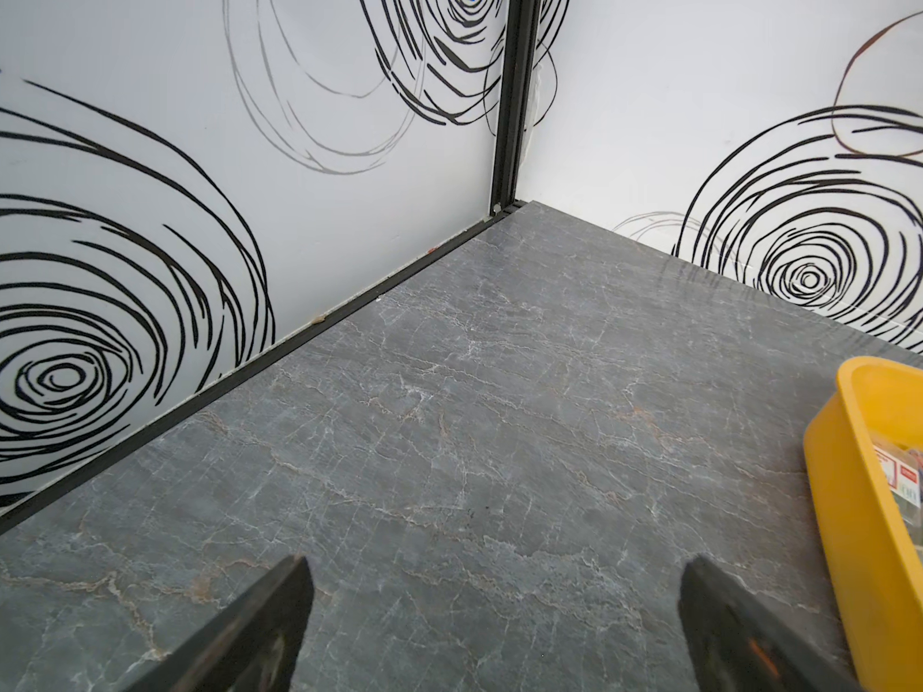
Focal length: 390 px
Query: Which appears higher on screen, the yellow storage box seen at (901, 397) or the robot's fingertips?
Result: The yellow storage box seen at (901, 397).
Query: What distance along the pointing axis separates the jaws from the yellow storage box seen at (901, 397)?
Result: 0.182 m.
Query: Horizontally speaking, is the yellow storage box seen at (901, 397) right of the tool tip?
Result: Yes.
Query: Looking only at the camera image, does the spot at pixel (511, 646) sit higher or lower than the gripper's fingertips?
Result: Lower.
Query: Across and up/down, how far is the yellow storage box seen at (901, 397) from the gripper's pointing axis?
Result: 0.306 m to the right; 0.073 m down.
